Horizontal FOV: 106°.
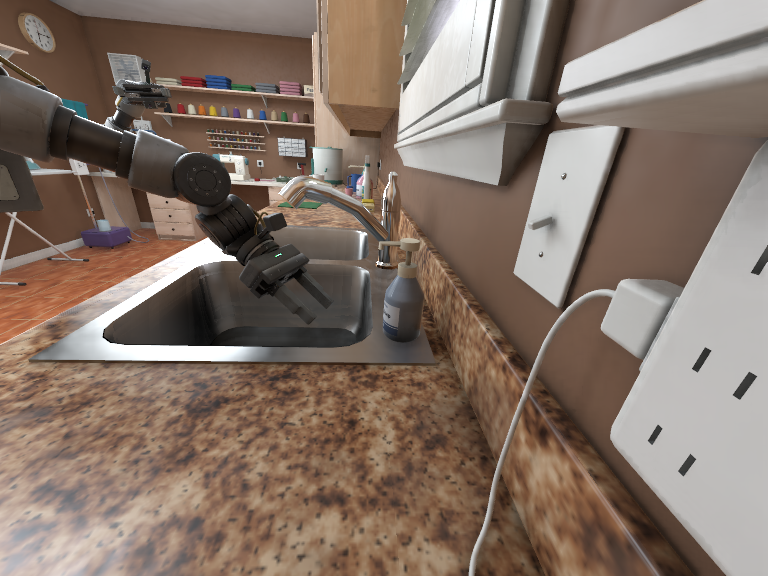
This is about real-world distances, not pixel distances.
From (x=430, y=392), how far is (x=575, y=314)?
203 millimetres

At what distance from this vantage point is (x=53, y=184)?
10.263ft

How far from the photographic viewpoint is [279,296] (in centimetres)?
46.9

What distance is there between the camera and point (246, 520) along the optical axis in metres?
0.223

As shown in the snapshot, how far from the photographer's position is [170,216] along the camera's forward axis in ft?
12.232

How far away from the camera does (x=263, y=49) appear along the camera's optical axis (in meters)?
3.592

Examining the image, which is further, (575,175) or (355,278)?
(355,278)

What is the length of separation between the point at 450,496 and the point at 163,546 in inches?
8.51

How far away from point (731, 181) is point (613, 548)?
182 mm

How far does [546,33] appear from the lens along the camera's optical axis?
22.8 centimetres

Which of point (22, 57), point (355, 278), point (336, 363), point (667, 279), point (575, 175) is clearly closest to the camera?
point (667, 279)

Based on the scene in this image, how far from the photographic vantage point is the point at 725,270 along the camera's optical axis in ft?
0.298

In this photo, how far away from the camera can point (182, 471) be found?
0.831 feet

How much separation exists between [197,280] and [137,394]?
0.395 metres

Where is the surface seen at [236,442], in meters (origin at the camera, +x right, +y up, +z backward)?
(-0.142, -0.149, -0.281)

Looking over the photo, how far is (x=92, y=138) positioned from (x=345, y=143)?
8.915 ft

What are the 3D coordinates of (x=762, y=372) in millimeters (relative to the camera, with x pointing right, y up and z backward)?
(106, -24, -82)

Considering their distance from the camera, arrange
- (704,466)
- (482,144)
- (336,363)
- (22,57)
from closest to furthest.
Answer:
(704,466) < (482,144) < (336,363) < (22,57)

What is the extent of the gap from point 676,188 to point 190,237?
4706 millimetres

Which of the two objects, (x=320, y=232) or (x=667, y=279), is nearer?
(x=667, y=279)

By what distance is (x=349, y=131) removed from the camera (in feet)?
8.450

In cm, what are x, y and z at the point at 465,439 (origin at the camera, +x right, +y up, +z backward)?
(8.4, -15.6, -30.0)

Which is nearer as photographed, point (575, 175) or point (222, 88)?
point (575, 175)
